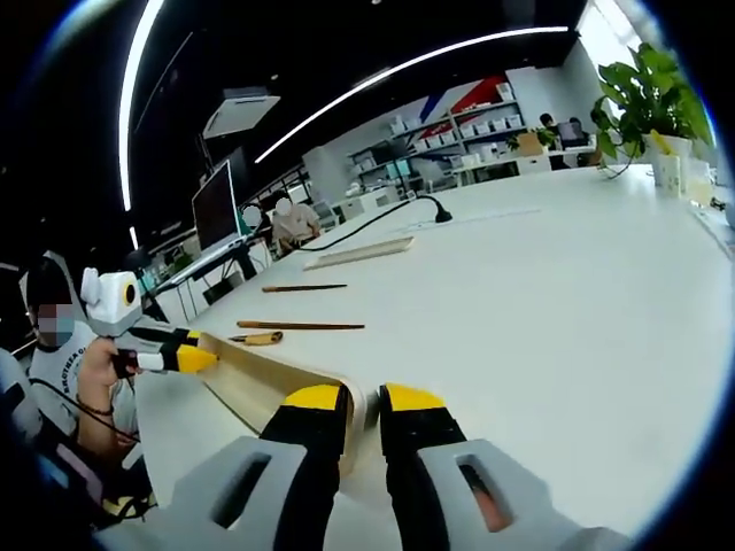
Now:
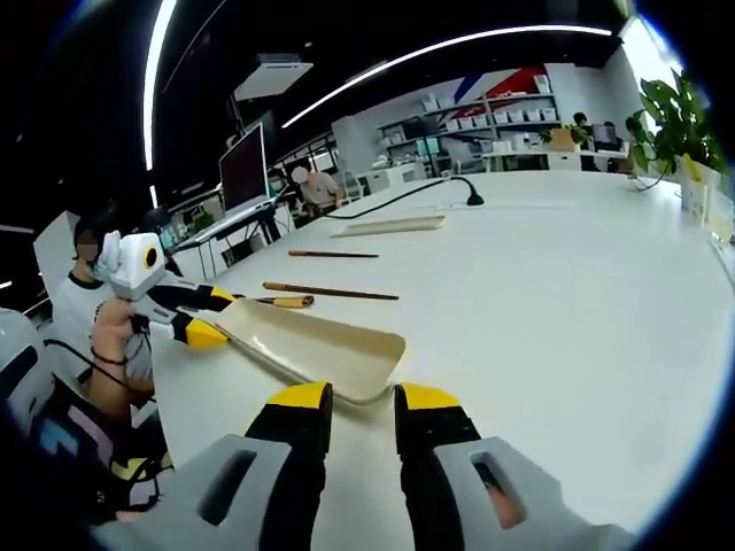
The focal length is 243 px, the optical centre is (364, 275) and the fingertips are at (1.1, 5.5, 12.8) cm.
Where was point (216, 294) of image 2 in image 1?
[193, 336]
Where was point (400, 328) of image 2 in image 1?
[370, 356]
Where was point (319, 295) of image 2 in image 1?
[289, 330]
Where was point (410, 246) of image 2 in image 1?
[378, 271]
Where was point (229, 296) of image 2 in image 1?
[205, 337]
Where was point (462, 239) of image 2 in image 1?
[432, 257]
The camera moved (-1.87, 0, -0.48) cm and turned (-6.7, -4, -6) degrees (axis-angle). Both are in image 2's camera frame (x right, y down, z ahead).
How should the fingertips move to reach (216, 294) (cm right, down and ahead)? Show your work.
Match in image 1: (193, 336)
Lens distortion: too large to triangulate
Estimated depth ~ 27.0 cm
Right of the camera ~ -19.0 cm
Down from the camera ~ 2.5 cm
Offset = (right, down, depth) - fingertips = (-19.0, 2.5, 27.0) - (1.1, 5.5, 12.8) = (-20.1, -3.0, 14.2) cm
Would the fingertips close on that exact spot? no
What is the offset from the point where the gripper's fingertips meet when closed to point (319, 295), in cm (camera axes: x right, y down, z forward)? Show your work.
Match in image 1: (289, 330)
Lens distortion: too large to triangulate
Estimated depth ~ 28.5 cm
Right of the camera = (x - centre x) * depth / focal length = (319 - 364) * 28.5 / 243 = -5.3 cm
Down from the camera = (y - centre y) * depth / focal length = (295 - 275) * 28.5 / 243 = 2.3 cm
Offset = (right, down, depth) - fingertips = (-5.3, 2.3, 28.5) - (1.1, 5.5, 12.8) = (-6.4, -3.2, 15.7) cm
Would the fingertips close on that exact spot? no
